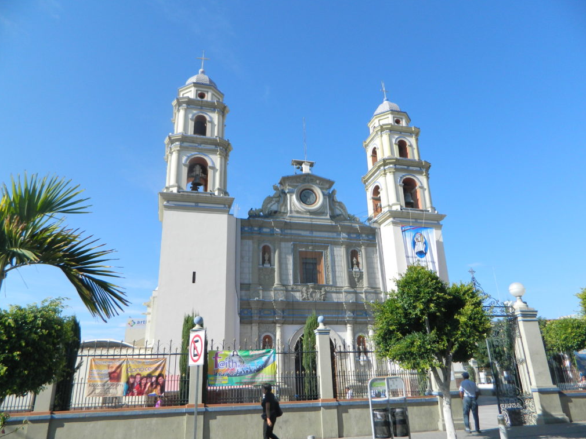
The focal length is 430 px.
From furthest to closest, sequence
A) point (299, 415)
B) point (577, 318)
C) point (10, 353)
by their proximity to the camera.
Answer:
point (577, 318), point (299, 415), point (10, 353)

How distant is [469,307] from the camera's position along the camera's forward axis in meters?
10.2

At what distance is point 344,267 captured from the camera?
22745mm

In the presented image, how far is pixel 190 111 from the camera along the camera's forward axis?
78.5ft

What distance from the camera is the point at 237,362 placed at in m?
11.8

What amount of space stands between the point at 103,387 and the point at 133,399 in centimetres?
122

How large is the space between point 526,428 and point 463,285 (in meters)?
4.61

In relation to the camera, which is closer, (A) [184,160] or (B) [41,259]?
(B) [41,259]

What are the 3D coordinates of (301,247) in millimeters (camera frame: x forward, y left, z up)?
(22785, -448, -1488)

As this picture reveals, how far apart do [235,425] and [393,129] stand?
20682mm

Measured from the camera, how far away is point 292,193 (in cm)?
2389

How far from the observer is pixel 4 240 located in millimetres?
6333

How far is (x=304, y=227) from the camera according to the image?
23159mm

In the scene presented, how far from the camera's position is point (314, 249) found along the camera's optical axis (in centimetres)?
2293

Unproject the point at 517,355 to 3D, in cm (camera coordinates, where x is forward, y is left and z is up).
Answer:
(1291, -674, -409)

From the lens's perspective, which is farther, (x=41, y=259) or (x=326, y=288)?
(x=326, y=288)

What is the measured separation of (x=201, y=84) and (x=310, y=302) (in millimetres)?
13939

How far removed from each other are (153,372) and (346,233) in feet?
46.9

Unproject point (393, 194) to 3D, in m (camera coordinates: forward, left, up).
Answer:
(24.36, -5.70, 1.43)

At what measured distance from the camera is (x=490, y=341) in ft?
43.4

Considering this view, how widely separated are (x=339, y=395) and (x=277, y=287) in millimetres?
9440

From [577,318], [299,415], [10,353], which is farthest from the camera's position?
[577,318]

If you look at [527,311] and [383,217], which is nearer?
[527,311]
